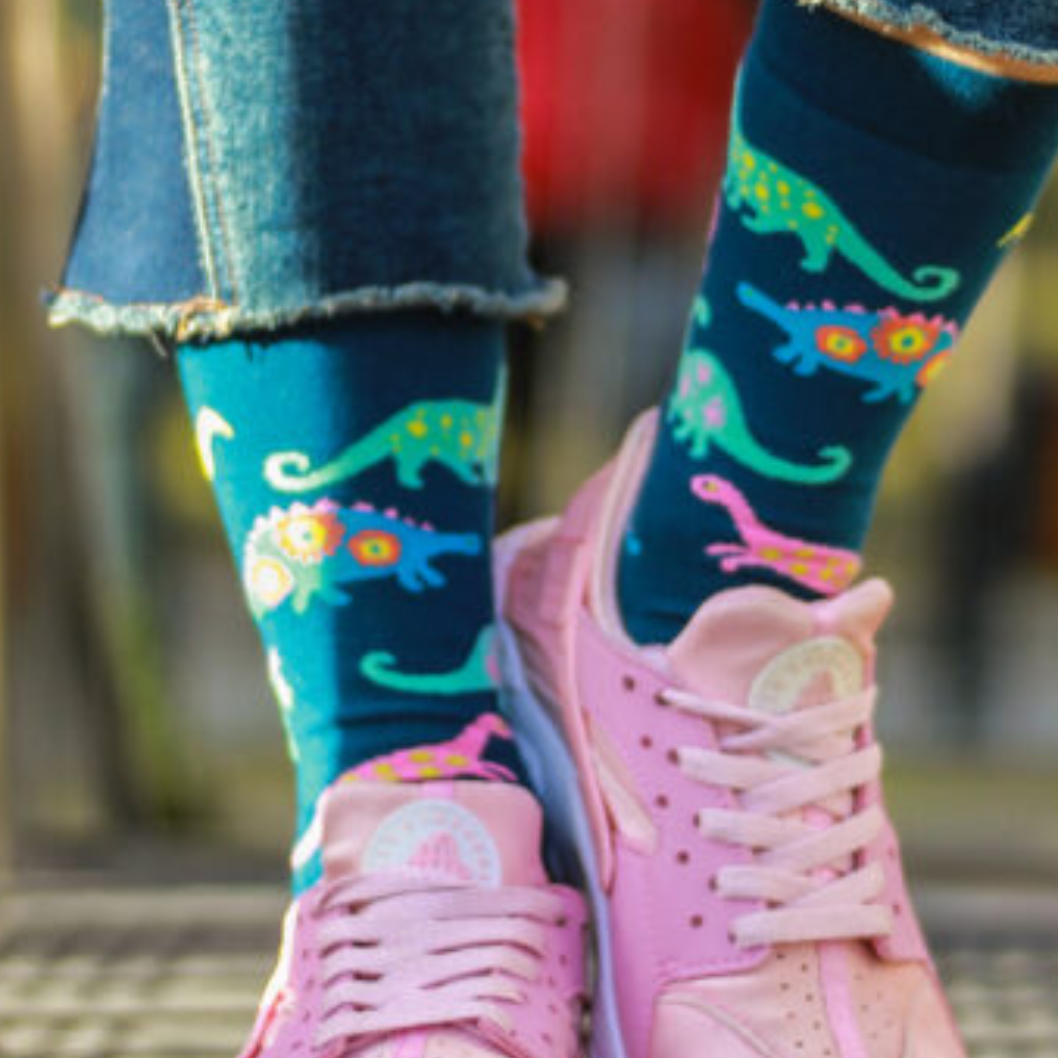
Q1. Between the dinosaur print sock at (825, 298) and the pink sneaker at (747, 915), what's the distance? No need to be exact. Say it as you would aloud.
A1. Sixteen centimetres

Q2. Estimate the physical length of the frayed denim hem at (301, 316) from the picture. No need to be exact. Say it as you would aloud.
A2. Thirteen centimetres

